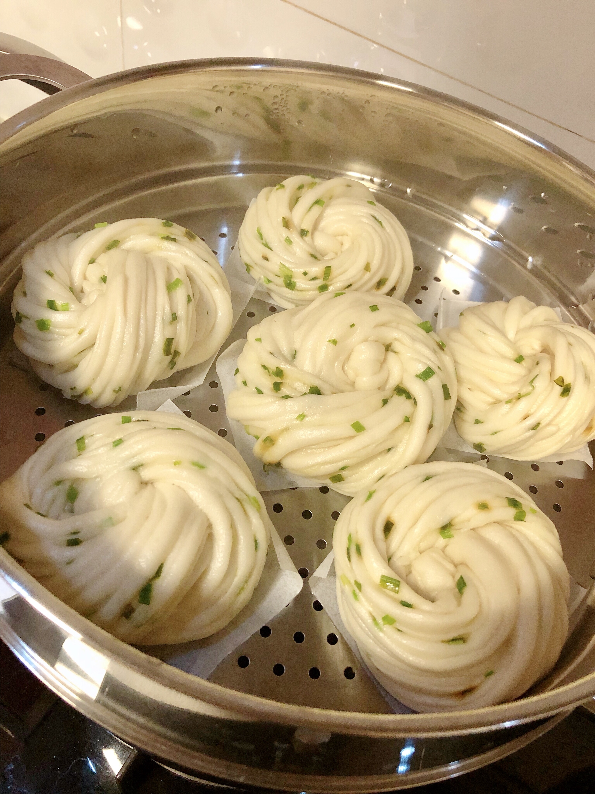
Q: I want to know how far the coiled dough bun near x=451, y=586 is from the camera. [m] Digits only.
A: 0.278
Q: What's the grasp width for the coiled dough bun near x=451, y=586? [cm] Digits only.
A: 10.0
